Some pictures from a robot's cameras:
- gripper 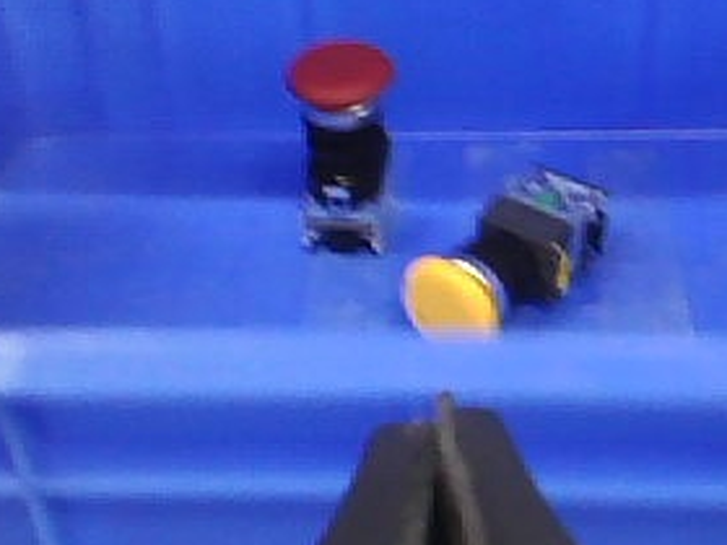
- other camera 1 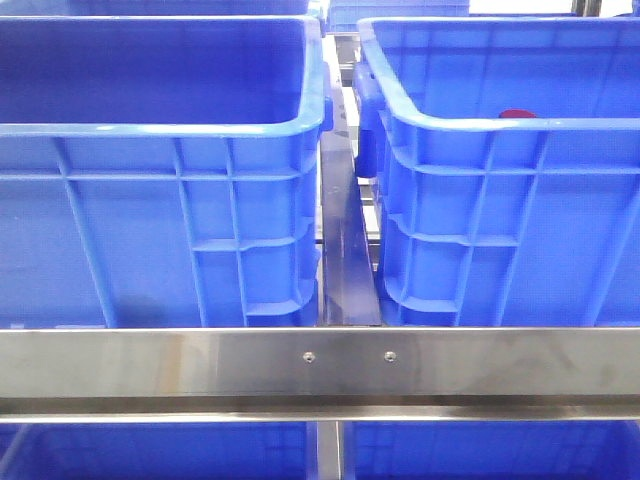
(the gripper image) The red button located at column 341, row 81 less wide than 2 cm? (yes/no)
No

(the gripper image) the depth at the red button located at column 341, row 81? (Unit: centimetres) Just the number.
45.0

